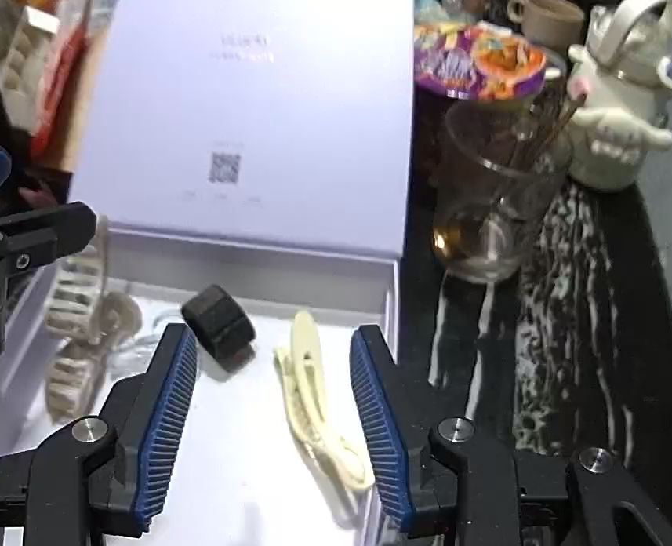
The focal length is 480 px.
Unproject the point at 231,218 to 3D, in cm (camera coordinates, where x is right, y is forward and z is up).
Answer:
(-6.3, 28.4, 3.2)

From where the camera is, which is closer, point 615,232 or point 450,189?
point 450,189

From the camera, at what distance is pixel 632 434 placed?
26.6cm

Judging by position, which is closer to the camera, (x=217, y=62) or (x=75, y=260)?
(x=75, y=260)

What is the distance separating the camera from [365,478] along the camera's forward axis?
0.718 ft

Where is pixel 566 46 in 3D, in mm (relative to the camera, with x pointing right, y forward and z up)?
(316, 537, 283)

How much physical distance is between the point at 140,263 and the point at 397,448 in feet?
0.884

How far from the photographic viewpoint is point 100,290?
260 mm

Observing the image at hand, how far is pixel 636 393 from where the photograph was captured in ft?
0.934

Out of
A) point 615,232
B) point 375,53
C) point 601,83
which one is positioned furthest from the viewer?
point 615,232

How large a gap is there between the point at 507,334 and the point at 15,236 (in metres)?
0.295

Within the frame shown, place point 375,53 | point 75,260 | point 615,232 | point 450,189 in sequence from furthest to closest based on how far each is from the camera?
point 615,232 → point 450,189 → point 375,53 → point 75,260

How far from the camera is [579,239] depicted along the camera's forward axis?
37.3 centimetres

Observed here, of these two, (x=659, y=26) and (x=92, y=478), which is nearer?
(x=92, y=478)

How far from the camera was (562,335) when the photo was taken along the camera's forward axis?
316 millimetres

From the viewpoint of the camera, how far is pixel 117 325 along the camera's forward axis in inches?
11.53

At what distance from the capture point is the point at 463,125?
0.301m

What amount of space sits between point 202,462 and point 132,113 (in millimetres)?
228

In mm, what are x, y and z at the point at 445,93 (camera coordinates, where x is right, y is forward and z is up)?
(80, 319, 123)

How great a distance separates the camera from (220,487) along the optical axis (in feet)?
0.809

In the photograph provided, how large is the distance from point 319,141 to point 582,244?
0.796 ft

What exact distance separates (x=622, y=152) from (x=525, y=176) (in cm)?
16.8

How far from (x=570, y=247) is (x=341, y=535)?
28.0 centimetres
